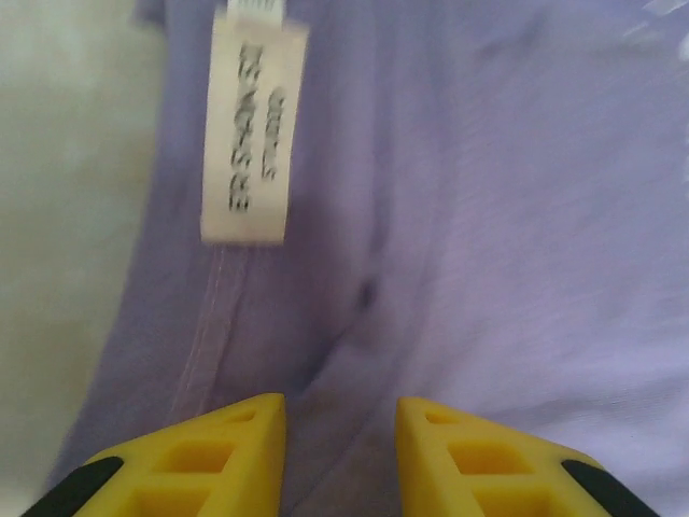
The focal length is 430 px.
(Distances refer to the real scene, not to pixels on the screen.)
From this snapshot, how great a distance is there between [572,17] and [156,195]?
0.152m

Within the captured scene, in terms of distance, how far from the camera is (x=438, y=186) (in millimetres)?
132

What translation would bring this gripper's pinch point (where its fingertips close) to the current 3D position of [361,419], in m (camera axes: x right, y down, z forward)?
(0.006, 0.009, 0.023)

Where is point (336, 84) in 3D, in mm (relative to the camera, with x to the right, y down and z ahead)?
(0, -53, 126)

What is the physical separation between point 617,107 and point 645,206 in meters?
0.037

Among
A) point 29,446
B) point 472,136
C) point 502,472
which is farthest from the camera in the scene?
point 472,136

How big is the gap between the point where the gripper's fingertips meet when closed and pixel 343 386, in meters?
0.024

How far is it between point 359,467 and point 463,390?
0.129 ft

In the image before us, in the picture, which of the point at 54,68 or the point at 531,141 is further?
the point at 531,141

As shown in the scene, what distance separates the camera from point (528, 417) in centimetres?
13.4

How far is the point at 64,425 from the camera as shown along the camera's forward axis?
0.105 m

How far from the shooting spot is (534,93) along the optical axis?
5.61 inches

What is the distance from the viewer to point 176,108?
11.4cm

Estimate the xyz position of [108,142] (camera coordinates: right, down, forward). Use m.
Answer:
(-0.060, -0.031, 0.110)

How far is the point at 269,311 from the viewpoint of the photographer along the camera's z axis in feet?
0.385

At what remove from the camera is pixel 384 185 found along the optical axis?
0.419 feet

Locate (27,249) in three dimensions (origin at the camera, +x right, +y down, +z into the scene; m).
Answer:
(-0.077, -0.003, 0.104)

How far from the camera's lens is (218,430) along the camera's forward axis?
0.074 metres

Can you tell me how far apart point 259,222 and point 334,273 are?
2.6 centimetres

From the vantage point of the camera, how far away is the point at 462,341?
131 millimetres

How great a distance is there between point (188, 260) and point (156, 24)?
0.065 meters

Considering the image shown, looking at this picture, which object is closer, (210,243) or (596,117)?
(210,243)

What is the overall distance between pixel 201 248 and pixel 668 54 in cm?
18.3

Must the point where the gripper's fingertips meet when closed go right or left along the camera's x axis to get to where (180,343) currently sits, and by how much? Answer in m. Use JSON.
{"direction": "left", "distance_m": 0.042}

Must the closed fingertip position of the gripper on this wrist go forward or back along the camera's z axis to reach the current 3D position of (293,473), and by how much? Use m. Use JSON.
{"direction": "forward", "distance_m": 0.018}

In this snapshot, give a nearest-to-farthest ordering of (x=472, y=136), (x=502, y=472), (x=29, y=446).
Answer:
(x=502, y=472) → (x=29, y=446) → (x=472, y=136)
